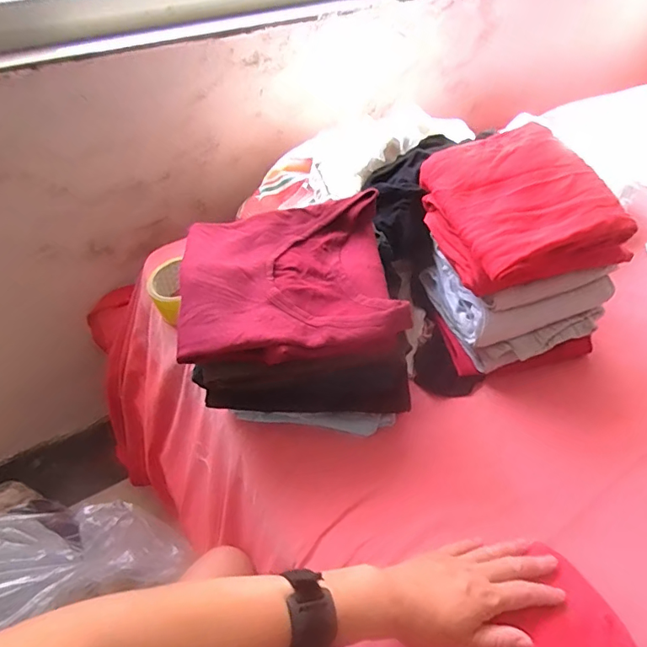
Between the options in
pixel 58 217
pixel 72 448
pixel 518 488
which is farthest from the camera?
pixel 72 448

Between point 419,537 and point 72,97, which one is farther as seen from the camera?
point 72,97

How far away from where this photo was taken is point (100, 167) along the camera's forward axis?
2.824 feet

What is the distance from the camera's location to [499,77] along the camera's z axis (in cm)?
135.9

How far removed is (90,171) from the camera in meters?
0.853

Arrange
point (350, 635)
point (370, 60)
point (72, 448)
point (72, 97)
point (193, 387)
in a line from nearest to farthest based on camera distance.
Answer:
point (350, 635), point (193, 387), point (72, 97), point (370, 60), point (72, 448)

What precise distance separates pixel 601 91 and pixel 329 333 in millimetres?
1356

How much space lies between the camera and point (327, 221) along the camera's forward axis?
0.609m

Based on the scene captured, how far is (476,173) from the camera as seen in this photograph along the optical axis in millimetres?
583

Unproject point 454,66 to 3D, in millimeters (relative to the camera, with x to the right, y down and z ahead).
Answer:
(300, -590, 1131)

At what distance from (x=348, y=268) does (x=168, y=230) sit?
1.902 feet

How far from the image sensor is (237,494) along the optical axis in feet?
2.016

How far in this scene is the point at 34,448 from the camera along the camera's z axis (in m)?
1.184

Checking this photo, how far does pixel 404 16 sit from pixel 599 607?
101.6 cm

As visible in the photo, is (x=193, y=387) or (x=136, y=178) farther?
(x=136, y=178)

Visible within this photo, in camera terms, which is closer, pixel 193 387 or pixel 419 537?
pixel 419 537

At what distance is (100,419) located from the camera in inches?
49.39

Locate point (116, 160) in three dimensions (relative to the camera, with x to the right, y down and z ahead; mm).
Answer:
(-365, -288, 871)

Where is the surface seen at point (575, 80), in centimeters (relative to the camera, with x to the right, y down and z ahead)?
(70.8, -68.2, 138.4)

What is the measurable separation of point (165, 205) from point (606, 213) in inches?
30.35

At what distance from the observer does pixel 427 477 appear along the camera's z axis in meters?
0.553

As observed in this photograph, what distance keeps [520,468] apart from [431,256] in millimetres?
307

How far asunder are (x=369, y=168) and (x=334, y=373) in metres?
0.341
